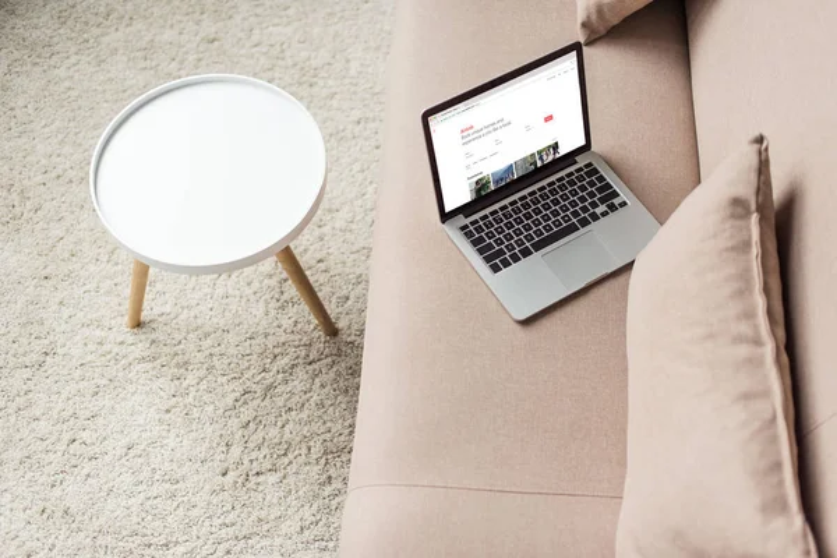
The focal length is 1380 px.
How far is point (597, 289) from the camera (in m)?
2.375
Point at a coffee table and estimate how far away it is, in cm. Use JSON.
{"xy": [211, 180], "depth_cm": 261.3}
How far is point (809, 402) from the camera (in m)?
2.000
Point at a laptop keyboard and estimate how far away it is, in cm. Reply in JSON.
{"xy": [543, 216], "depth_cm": 246.1}
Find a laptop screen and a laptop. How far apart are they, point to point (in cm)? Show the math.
Laptop screen: pixel (508, 131), depth ≈ 240.9 cm
Laptop: pixel (530, 186), depth ≈ 250.1 cm
Offset in the image plane ≈ 10.1 cm
Depth offset = 250.1 - 240.9 = 9.2 cm
Straight-line distance = sqrt(offset in the image plane^2 + depth offset^2) = sqrt(10.1^2 + 9.2^2) = 13.7 cm
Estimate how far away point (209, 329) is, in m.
2.945
